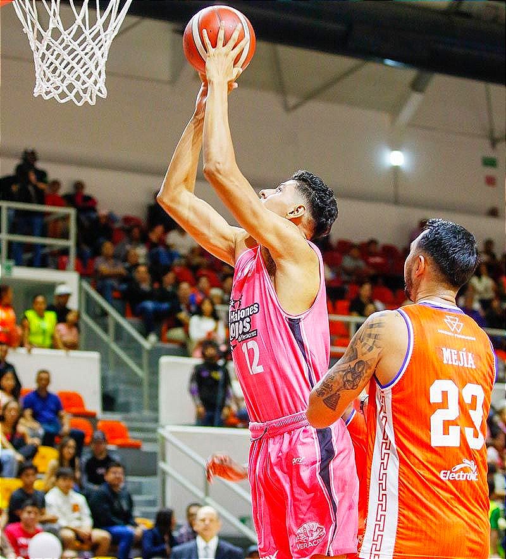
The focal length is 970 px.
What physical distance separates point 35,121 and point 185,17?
707cm

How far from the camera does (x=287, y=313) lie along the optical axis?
3771 mm

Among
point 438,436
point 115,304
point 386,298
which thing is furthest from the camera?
point 386,298

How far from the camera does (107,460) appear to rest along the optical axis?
1063 centimetres

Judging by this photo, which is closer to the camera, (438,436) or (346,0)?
(438,436)

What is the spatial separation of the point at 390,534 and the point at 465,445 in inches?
15.7

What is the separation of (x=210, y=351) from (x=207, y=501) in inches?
101

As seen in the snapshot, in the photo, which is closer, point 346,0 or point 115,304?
point 346,0

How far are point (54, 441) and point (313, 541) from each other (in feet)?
26.4

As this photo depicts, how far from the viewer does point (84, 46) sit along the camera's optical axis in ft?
16.9

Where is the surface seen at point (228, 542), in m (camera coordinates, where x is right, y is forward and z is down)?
(-0.27, 10.69, 2.89)

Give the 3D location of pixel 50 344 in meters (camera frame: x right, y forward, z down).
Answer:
(-2.72, 13.09, 0.88)

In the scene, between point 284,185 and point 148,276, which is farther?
point 148,276

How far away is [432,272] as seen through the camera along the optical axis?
3.52m

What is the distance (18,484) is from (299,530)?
22.2ft

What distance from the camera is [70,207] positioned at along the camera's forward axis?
16609mm

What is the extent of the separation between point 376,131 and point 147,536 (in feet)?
42.5

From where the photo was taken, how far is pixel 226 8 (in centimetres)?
403

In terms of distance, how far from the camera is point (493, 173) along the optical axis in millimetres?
21875

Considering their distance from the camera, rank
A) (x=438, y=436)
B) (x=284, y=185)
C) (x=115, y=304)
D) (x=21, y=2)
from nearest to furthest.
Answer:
1. (x=438, y=436)
2. (x=284, y=185)
3. (x=21, y=2)
4. (x=115, y=304)

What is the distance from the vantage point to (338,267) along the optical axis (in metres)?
19.0

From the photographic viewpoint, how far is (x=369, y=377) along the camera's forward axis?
3340 mm

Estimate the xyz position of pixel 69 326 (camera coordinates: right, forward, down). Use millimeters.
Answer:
(-2483, 13195, 639)
